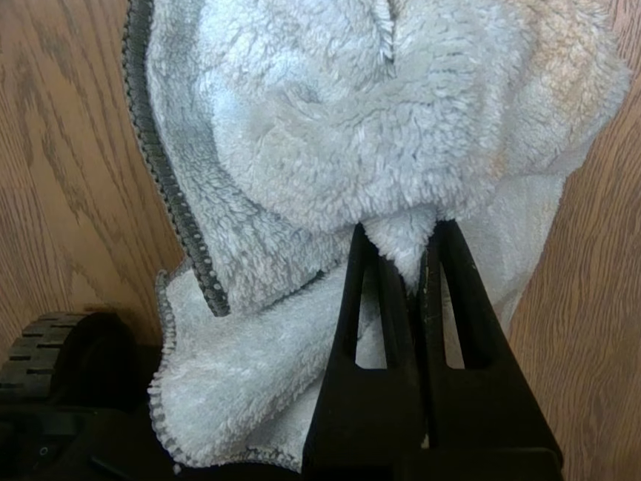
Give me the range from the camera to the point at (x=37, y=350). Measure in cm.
46.2 centimetres
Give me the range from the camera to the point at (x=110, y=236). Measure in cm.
51.4 centimetres
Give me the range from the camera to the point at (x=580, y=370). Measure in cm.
49.3 centimetres
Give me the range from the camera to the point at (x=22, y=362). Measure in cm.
45.7 centimetres
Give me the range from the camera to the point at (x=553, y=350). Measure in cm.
48.6 centimetres
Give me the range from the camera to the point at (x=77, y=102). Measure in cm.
45.7 centimetres
